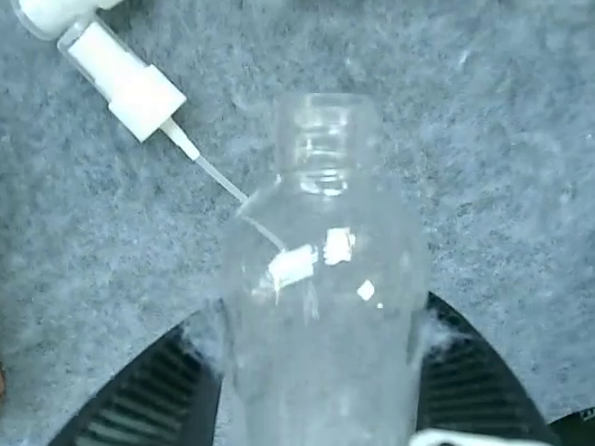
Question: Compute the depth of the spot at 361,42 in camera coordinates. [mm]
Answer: 171 mm

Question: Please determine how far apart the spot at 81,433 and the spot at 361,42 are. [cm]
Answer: 14.2 cm

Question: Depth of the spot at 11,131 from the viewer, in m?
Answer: 0.186 m

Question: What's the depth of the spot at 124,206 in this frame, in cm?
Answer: 19.9 cm

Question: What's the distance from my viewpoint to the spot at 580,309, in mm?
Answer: 216 mm

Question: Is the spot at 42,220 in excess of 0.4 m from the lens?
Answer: No

